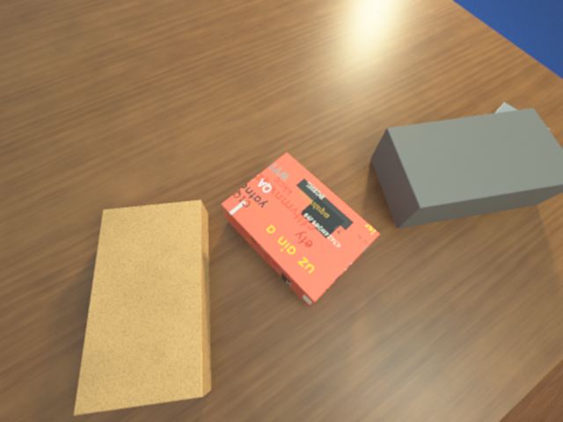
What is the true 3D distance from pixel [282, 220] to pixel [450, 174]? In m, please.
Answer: 0.204 m.
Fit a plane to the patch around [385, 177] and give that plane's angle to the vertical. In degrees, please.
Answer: 0 degrees.
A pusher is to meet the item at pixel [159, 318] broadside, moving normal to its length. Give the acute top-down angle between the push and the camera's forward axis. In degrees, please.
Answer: 83 degrees.
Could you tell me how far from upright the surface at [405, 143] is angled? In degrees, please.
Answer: 90 degrees.
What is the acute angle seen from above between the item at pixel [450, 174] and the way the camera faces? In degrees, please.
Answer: 77 degrees.
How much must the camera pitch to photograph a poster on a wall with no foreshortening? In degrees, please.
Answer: 66 degrees.
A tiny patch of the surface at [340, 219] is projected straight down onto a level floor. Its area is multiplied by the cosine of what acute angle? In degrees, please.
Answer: 0 degrees.
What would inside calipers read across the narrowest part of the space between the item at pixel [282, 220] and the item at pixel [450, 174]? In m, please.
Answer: 0.050 m.
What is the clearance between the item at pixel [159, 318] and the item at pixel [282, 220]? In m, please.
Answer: 0.026 m.
